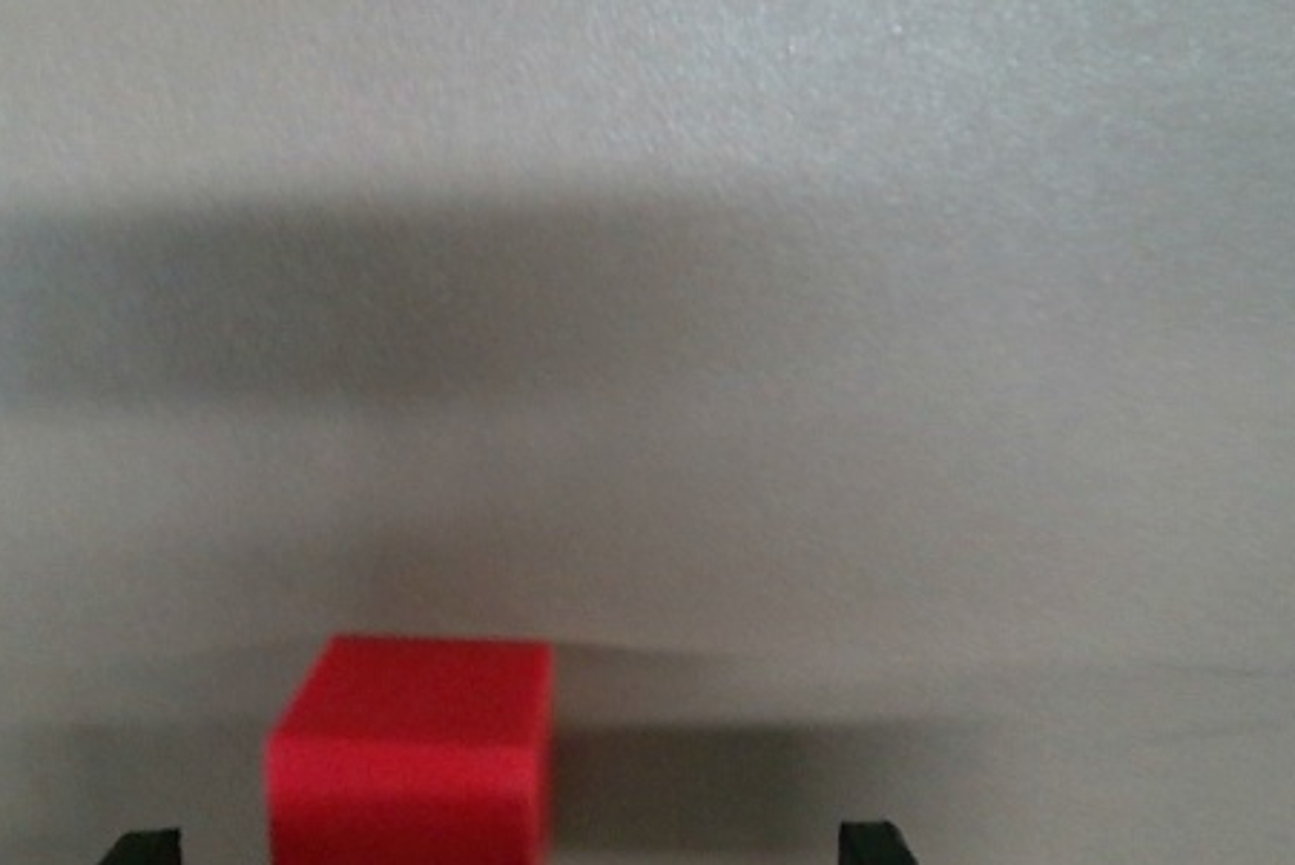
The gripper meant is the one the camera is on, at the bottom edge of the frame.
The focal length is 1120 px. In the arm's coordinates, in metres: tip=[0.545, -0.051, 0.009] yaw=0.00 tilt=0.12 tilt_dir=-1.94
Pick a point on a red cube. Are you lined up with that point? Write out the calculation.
Red cube: pixel (412, 808)
Going straight down, the gripper lands at: (514, 846)
Error right in the picture ≈ -0.011 m
Error up in the picture ≈ 0.016 m
Picture right, in the arm's axes = (cos(yaw), sin(yaw)) = (cos(0.00), sin(0.00)) = (1.000, 0.000)
Picture up, in the arm's axes = (-sin(yaw), cos(yaw)) = (0.000, 1.000)
Move = error right * picture right + error up * picture up = -0.011 * (1.000, 0.000) + 0.016 * (0.000, 1.000) = (-0.011, 0.016) m
Target = tip + move = (0.545, -0.051) + (-0.011, 0.016) = (0.534, -0.035) m
Distance to move = sqrt((-0.011)^2 + 0.016^2) = 0.019 m
Lined up (within 0.02 m)? 0.019 < 0.02, so yes
